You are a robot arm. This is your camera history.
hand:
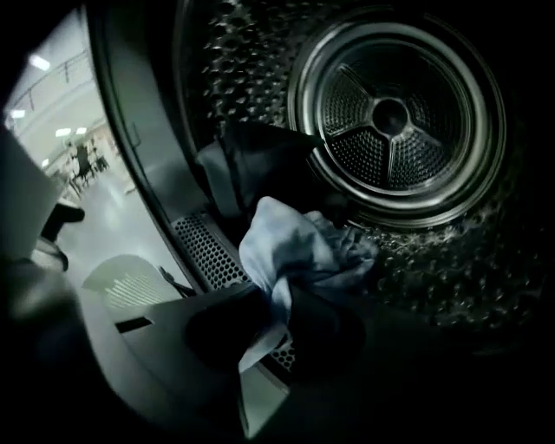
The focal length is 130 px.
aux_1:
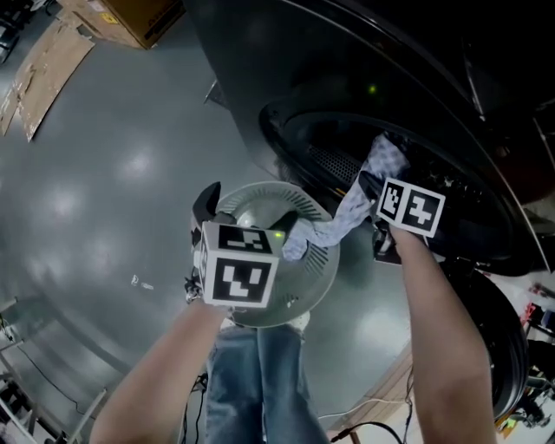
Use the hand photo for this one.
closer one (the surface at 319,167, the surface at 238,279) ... The surface at 238,279
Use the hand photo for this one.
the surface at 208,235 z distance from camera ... 15 cm
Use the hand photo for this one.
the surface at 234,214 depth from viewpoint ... 18 cm
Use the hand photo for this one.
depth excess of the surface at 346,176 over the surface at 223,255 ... 24 cm
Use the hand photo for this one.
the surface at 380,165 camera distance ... 30 cm
